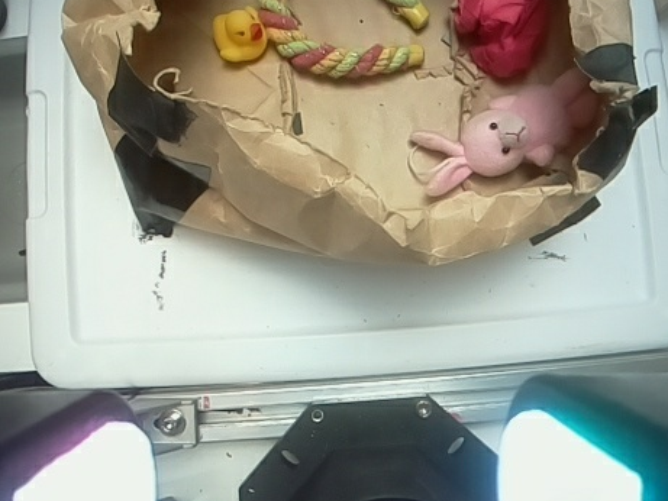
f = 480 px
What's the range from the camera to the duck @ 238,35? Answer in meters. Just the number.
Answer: 0.273
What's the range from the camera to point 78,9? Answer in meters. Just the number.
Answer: 0.195
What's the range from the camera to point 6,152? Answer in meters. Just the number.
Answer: 0.292
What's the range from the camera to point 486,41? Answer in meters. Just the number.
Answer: 0.280
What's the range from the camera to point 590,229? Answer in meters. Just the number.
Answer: 0.288
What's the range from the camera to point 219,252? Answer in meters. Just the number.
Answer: 0.285
